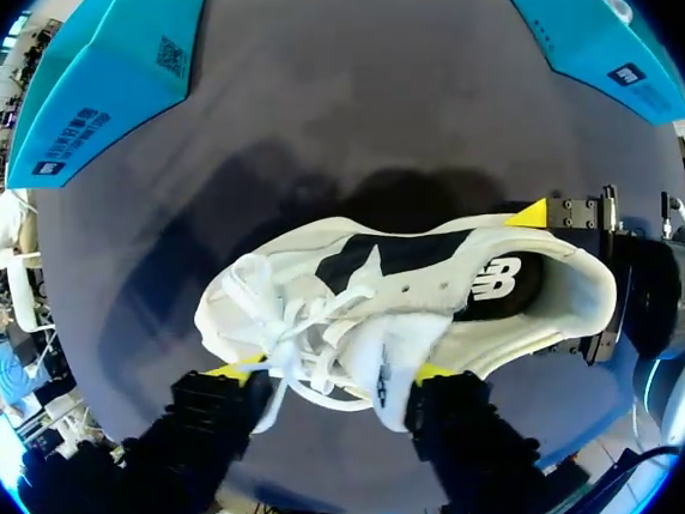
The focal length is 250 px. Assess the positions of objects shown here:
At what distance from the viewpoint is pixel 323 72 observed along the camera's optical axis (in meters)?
0.180

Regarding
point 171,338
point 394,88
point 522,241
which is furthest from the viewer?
point 171,338

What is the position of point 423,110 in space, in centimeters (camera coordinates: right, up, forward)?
(6.9, 12.2, 17.9)

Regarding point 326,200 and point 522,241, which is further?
point 326,200

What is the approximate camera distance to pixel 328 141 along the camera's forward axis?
190 millimetres

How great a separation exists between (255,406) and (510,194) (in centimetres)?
23.8

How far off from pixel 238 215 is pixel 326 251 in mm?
100

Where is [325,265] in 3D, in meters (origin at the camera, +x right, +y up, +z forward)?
(-0.010, -0.005, 0.146)

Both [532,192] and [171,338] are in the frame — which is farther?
[171,338]

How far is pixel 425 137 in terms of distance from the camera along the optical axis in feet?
0.600

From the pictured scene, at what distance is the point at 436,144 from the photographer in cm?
18.3

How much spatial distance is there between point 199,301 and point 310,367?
162mm

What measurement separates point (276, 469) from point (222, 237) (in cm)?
32.2

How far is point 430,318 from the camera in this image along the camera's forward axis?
10.4cm

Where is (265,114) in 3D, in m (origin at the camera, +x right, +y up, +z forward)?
(-0.067, 0.126, 0.190)

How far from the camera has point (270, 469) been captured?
0.257 meters

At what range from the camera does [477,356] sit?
127 mm

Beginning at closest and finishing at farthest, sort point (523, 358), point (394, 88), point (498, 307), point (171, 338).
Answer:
point (498, 307), point (394, 88), point (523, 358), point (171, 338)

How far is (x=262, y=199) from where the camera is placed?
202mm

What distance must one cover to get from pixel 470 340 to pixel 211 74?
0.329 meters

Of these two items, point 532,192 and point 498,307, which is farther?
point 532,192

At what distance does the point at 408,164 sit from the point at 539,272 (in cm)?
13.2

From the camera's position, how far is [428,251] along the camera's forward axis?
12.4 centimetres
